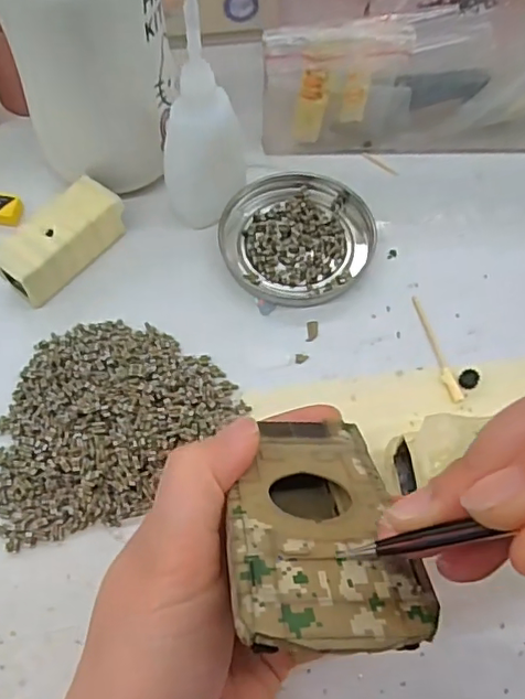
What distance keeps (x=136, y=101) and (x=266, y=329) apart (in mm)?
125

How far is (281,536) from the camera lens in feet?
0.541

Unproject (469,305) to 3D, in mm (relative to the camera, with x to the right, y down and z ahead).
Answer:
(104, -21, 320)

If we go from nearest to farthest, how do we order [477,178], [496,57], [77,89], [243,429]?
[243,429], [77,89], [496,57], [477,178]

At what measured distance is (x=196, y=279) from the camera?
319 millimetres

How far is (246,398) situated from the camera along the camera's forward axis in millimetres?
290

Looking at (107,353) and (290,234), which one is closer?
(107,353)

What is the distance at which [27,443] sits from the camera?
270mm

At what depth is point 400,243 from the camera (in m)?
0.336

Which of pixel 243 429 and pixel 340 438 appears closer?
pixel 243 429

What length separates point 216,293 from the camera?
1.039 ft

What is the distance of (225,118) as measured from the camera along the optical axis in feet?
0.986

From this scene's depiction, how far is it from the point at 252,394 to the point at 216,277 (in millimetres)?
67

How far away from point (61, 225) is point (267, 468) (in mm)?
179

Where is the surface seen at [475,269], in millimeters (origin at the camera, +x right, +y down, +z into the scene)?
(111, -41, 332)

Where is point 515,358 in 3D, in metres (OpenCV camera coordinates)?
(0.122, 0.005, 0.304)

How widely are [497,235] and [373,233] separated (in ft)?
0.229

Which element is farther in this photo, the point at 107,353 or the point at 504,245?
the point at 504,245

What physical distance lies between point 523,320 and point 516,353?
0.068ft

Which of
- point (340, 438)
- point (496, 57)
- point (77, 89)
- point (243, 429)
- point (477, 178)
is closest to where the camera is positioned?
point (243, 429)

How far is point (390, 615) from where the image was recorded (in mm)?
145

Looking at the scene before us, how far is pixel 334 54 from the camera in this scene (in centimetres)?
30.8

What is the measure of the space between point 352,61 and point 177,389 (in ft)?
0.592
